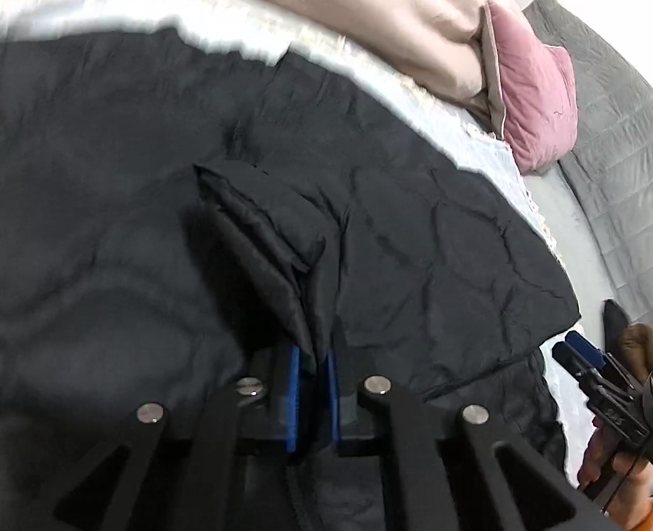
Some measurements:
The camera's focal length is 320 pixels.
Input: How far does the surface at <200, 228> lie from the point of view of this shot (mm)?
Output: 138 mm
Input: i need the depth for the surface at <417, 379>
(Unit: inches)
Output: 6.9 in
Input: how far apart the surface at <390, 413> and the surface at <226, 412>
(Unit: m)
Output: 0.040 m
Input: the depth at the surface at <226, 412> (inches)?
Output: 2.8 in
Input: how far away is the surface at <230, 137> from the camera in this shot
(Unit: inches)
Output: 7.0 in
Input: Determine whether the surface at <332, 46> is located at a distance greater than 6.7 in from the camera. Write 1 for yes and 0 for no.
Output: 1
